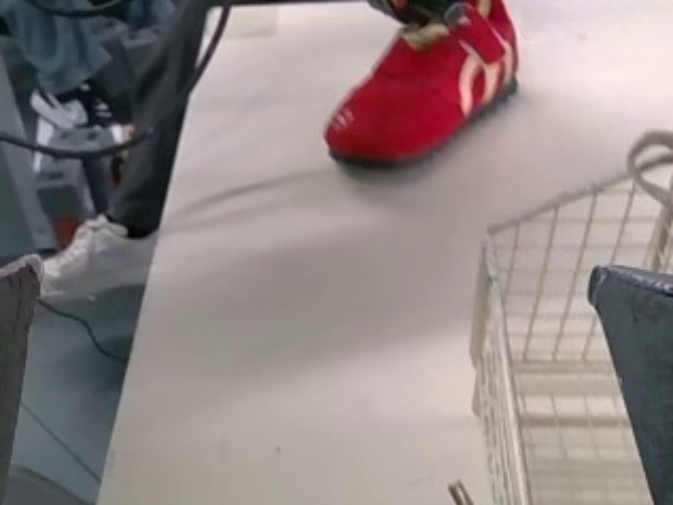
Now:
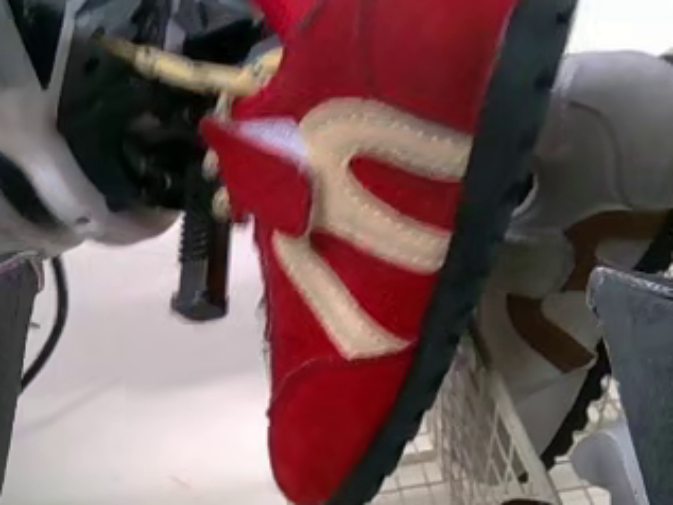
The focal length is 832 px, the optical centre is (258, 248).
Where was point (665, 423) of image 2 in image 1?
on the gripper
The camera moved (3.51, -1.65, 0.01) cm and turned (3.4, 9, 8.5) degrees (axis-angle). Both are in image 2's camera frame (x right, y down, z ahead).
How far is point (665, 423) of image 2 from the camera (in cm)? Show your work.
Match in image 1: it moves with the camera, so can't triangulate
Estimated depth: about 8.6 cm
